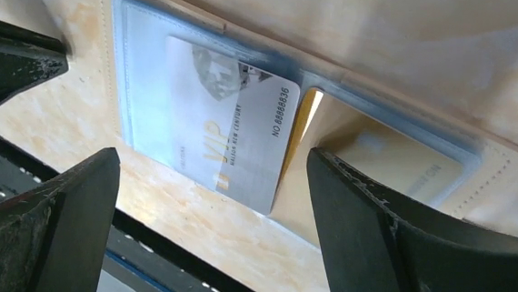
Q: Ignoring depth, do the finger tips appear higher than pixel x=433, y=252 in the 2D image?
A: yes
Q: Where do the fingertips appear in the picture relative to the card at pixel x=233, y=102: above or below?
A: below
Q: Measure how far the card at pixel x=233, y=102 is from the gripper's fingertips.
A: 0.9 inches
